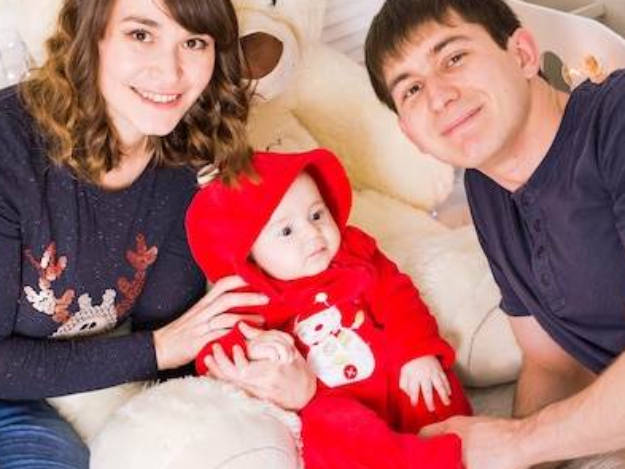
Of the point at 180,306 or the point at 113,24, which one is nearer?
the point at 113,24

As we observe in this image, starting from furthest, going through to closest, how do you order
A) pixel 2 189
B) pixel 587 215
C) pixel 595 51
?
pixel 595 51
pixel 2 189
pixel 587 215

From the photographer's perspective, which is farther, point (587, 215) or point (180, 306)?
point (180, 306)

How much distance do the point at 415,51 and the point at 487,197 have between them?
0.80ft

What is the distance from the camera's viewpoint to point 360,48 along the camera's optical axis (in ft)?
8.76

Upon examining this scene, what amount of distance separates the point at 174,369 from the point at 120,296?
200 millimetres

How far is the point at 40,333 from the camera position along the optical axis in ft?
5.57

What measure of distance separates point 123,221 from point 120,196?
42mm

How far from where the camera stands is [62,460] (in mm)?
1696

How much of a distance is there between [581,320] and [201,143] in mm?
680

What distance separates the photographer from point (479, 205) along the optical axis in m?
1.56

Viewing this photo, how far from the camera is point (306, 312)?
1724 millimetres

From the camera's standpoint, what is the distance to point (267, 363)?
5.37ft

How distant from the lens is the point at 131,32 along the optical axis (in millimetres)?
1544

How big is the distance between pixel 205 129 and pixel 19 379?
0.50 metres

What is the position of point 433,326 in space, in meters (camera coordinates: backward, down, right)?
(-1.74, 0.15, 0.20)

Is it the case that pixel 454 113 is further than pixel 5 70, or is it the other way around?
pixel 5 70

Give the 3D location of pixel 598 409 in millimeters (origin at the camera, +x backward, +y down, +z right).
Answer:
(-1293, 215, 351)

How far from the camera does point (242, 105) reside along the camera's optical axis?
1.74m

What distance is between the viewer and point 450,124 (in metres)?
1.41

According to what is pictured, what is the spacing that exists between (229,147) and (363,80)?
601mm

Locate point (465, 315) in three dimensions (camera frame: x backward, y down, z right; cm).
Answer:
(-185, 14, 27)

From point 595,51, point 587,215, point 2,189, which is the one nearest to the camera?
point 587,215
